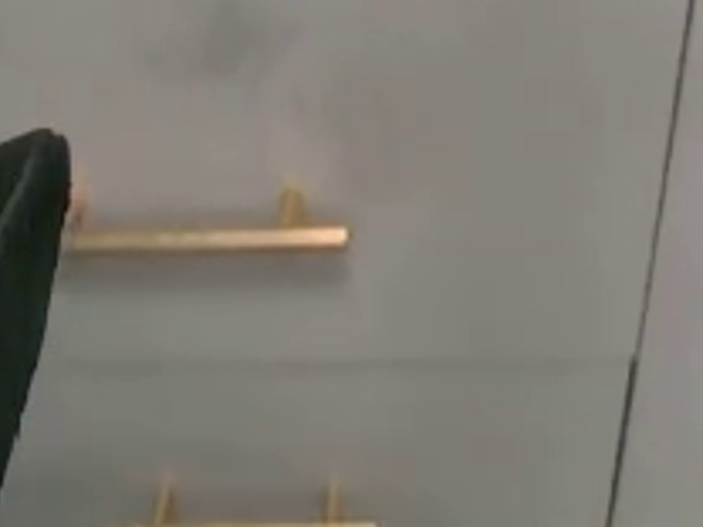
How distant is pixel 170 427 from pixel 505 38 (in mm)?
306

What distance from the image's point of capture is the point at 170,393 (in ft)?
1.920

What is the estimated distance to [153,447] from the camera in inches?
24.61

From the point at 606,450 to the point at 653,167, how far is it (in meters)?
0.221

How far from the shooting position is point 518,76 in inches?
16.64

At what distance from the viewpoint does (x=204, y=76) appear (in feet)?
1.399

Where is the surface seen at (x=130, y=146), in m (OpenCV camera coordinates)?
(-0.089, -0.048, 0.454)

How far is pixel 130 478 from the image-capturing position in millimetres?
651

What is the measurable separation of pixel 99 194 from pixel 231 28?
0.106 metres

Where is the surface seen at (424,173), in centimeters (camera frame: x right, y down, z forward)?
(3.1, -3.8, 46.2)

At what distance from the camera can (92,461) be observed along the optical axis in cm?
63.6

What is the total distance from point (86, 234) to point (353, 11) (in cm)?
16.4

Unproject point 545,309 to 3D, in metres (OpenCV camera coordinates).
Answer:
(0.093, 0.021, 0.527)

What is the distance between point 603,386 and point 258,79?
0.853ft

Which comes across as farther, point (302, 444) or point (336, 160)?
point (302, 444)

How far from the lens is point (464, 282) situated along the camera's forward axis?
0.512 meters

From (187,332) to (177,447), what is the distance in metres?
0.106

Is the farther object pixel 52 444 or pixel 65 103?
pixel 52 444

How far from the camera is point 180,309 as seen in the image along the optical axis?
20.93 inches

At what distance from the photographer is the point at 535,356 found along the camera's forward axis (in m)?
0.555

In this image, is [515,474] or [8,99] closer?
[8,99]
